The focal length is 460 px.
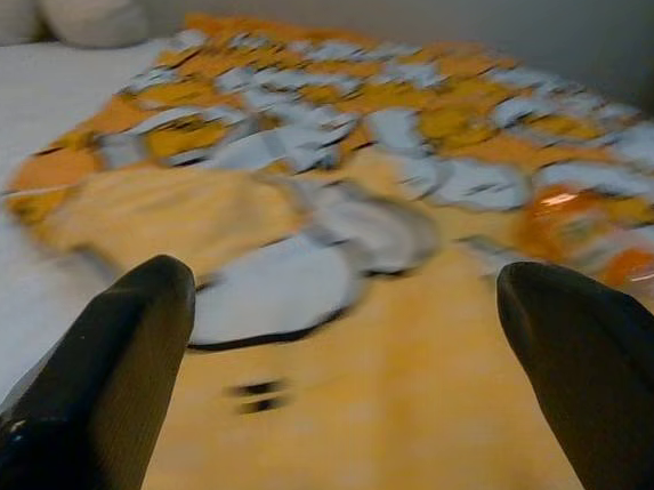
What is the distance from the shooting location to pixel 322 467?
0.182m

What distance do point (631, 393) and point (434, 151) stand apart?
500mm

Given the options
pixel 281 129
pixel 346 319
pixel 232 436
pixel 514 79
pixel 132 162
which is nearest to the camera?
pixel 232 436

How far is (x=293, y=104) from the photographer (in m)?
0.668

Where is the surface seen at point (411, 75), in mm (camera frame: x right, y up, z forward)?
(158, 317, 876)

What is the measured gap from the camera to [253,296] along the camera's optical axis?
24.7 cm

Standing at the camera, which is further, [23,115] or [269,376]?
[23,115]

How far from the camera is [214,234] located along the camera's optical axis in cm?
29.5

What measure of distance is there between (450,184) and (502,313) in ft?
1.226

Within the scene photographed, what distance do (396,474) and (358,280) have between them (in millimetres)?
99

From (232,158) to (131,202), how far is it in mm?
171

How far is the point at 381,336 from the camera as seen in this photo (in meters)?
0.220

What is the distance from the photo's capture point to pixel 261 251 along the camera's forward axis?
28.1cm

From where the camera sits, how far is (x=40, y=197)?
1.315 feet

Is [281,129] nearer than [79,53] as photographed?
Yes

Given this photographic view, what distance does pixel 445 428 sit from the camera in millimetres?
183

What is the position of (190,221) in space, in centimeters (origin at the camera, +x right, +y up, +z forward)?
(-9.0, 1.6, 30.5)

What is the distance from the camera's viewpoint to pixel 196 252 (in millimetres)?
278

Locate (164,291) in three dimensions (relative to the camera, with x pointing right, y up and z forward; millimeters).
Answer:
(-29, -8, 84)

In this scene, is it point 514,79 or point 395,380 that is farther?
point 514,79

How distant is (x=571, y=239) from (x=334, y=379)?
221 millimetres

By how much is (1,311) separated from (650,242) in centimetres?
47.9

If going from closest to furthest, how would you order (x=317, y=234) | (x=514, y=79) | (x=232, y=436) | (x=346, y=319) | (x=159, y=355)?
(x=159, y=355) < (x=232, y=436) < (x=346, y=319) < (x=317, y=234) < (x=514, y=79)
